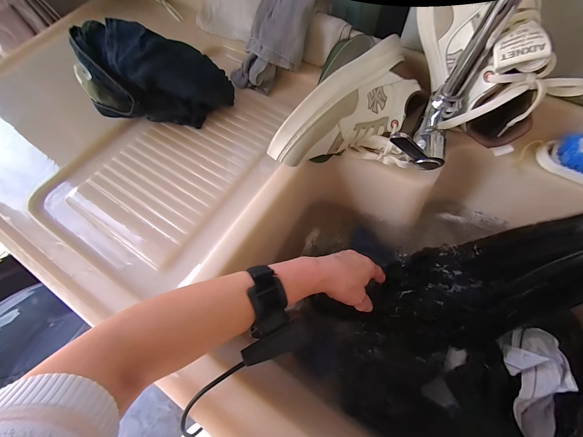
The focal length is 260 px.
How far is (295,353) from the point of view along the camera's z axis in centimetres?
45.0

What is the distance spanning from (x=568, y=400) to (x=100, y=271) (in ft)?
2.316

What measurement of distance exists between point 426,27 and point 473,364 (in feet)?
1.596

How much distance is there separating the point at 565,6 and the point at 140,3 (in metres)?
0.780

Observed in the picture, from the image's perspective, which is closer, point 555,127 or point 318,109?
point 318,109

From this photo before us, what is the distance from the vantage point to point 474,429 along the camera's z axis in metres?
0.378

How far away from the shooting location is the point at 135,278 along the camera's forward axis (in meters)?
0.372

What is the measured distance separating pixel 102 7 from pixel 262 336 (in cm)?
71.4

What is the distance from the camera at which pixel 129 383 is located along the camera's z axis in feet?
0.665

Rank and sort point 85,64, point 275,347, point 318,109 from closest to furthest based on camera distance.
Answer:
point 275,347 → point 318,109 → point 85,64

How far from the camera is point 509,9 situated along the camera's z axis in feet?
0.801

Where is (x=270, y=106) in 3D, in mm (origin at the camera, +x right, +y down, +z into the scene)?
(-43, -227, 524)

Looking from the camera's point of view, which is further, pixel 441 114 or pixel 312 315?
pixel 312 315

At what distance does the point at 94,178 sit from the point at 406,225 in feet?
1.807

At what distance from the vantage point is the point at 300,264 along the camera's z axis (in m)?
0.289

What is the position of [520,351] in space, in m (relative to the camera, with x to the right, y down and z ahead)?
(0.337, 0.196, 0.380)

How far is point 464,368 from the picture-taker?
40.1cm

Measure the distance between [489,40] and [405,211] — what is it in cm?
25.1

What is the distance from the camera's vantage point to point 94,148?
46.5 centimetres

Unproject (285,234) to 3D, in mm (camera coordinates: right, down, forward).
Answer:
(-11, 30, 477)

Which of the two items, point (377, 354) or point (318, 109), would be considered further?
point (377, 354)

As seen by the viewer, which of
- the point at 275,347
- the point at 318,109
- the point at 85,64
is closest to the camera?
the point at 275,347

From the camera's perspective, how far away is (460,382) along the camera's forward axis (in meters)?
0.398
